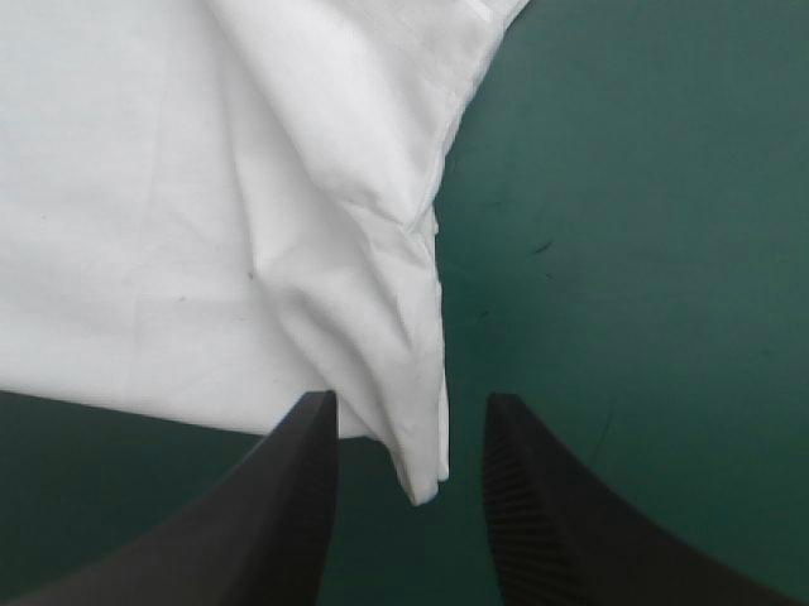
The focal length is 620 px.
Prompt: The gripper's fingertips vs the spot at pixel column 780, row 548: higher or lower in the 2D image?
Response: Higher

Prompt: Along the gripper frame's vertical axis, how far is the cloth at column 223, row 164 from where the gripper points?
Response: Up: 0.029m

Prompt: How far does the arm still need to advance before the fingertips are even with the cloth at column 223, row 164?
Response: About 0.130m

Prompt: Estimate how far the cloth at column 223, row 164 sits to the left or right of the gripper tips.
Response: Left: 0.069m

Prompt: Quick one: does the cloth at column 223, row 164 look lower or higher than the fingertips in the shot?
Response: Higher

